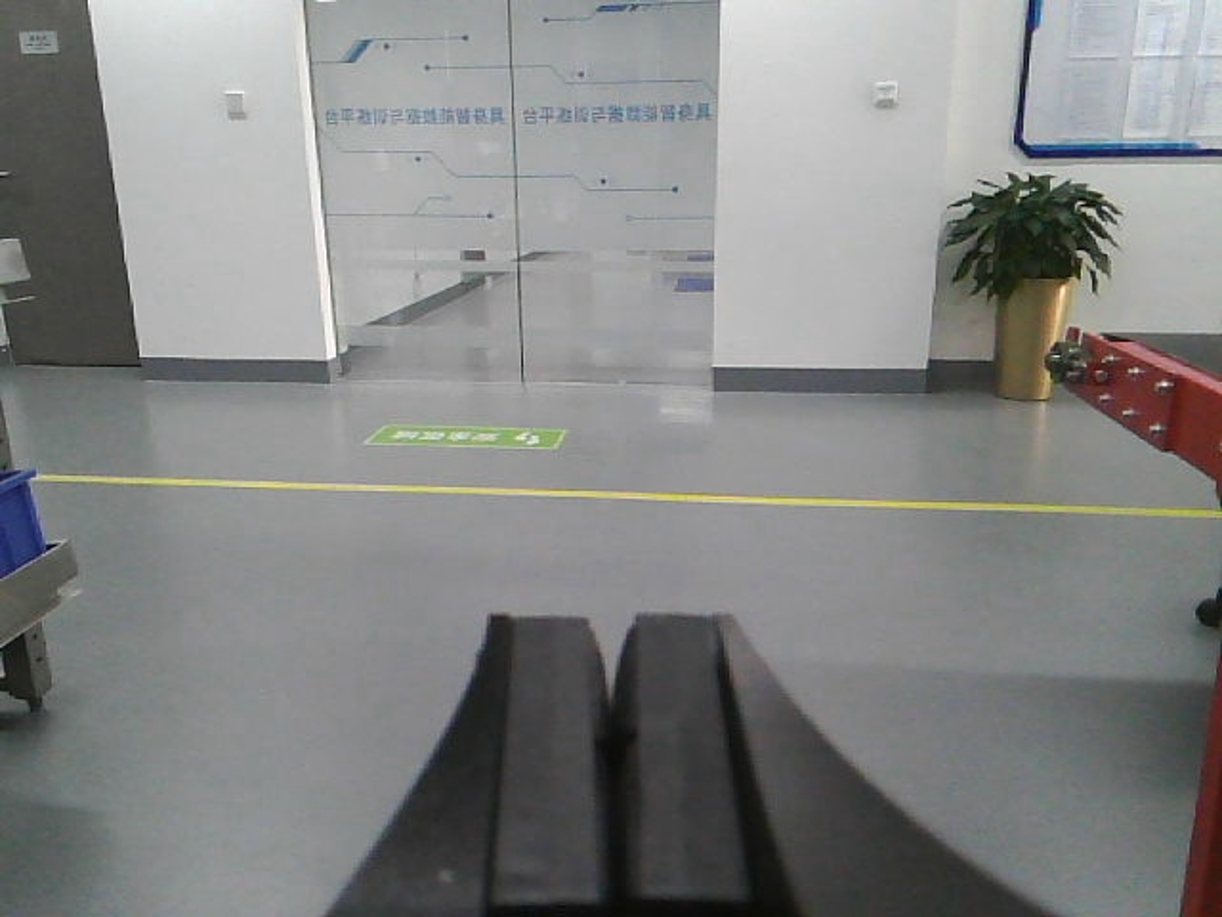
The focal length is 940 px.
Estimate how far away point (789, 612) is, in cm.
219.3
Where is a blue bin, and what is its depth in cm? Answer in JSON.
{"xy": [23, 543], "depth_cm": 160.3}
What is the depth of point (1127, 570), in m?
2.399
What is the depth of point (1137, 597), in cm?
224.6
